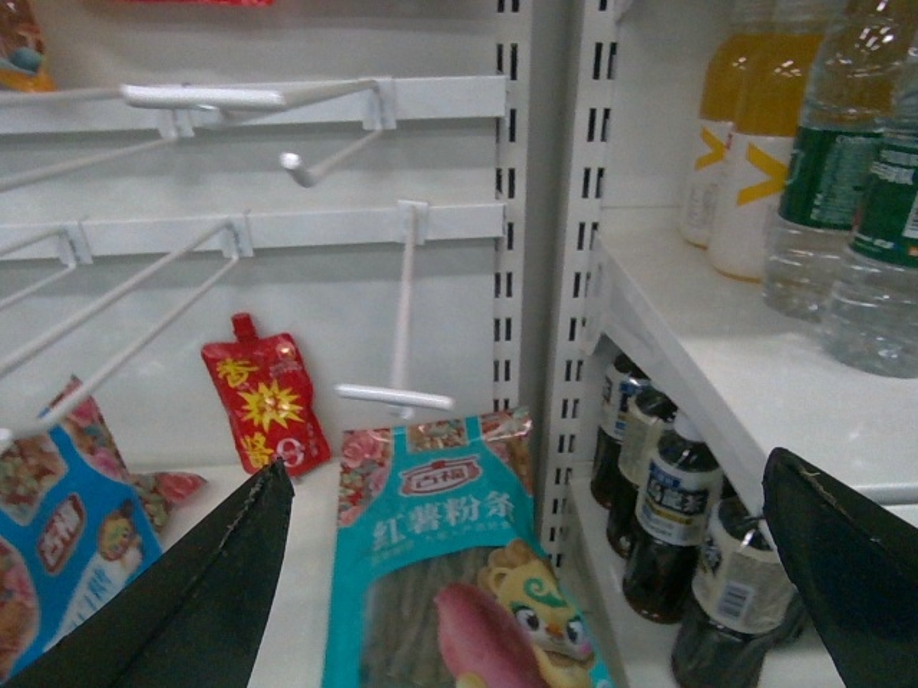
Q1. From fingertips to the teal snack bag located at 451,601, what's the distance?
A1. 34.5 centimeters

